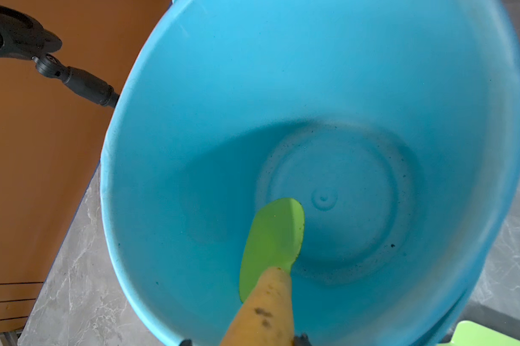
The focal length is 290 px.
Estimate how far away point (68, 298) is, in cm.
45.9
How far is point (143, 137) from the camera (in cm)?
20.0
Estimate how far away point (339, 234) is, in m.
0.219
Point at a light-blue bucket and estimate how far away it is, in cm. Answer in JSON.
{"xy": [288, 52], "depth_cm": 19.9}
